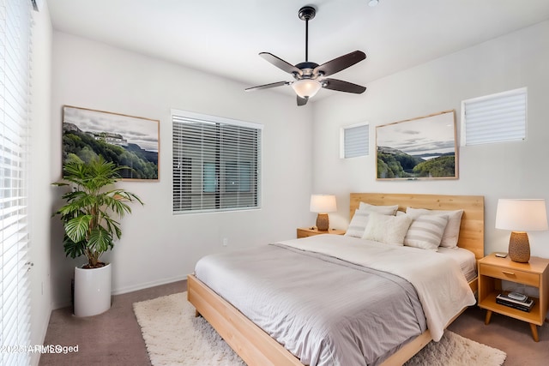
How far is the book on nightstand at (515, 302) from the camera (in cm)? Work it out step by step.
Edges: (496, 296), (533, 306)
Actual size ≈ 33.7 cm
Size in the image = √((533 - 496)² + (306 - 296)²) = 38 px
Focal length ≈ 280 px
Distance from the camera = focal length × actual size / size in the image = 280 × 33.7 / 38 = 248.3 cm
